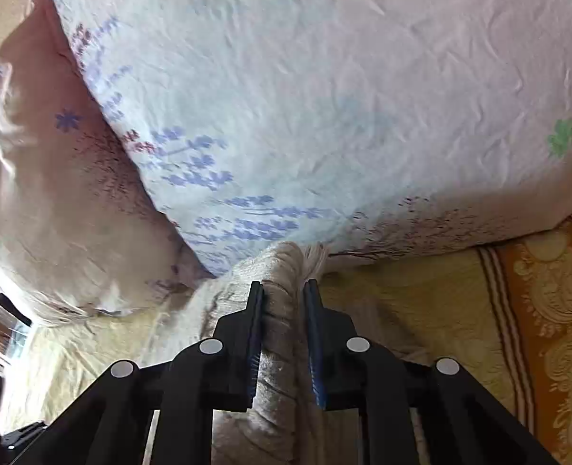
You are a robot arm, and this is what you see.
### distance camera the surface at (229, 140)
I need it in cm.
14.3cm

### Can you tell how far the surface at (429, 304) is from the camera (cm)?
19.2cm

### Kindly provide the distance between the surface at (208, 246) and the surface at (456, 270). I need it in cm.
20.1cm

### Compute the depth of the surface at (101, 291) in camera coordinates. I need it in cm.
28.9cm

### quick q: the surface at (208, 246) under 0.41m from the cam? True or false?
True

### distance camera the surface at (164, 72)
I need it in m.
0.125m

